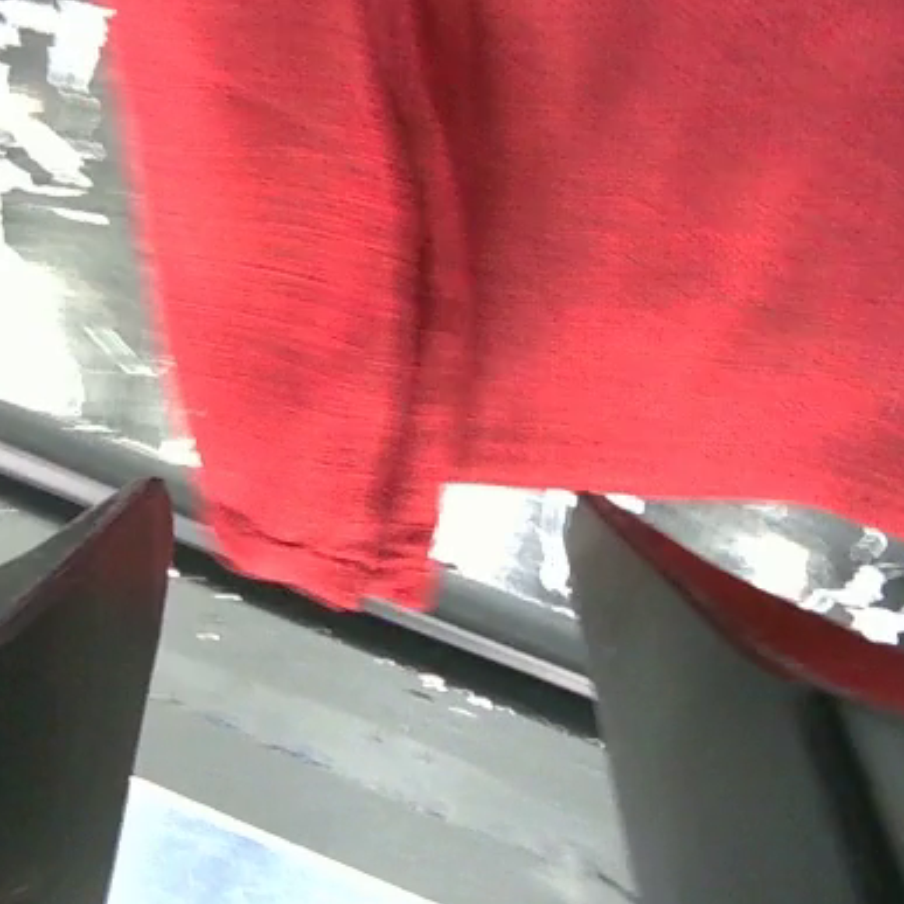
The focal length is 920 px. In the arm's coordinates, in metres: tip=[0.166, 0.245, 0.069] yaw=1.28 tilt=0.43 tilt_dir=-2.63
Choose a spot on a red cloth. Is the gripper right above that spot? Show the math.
Red cloth: at (641, 160)
Going straight down, the gripper lands at: (434, 375)
Offset right in the image ≈ 0.033 m
Offset up in the image ≈ 0.045 m
Image right, in the arm's axes = (cos(yaw), sin(yaw)) = (cos(1.28), sin(1.28)) = (0.287, 0.958)
Image up, in the arm's axes = (-sin(yaw), cos(yaw)) = (-0.958, 0.287)
Move = offset right · image right + offset up · image up = 0.033 · (0.287, 0.958) + 0.045 · (-0.958, 0.287) = (-0.034, 0.045) m
New position = tip + move = (0.166, 0.245) + (-0.034, 0.045) = (0.132, 0.290) m
Distance to move = √((-0.034)² + 0.045²) = 0.056 m
Lined up (within 0.02 m)? 0.056 ≥ 0.02, so no
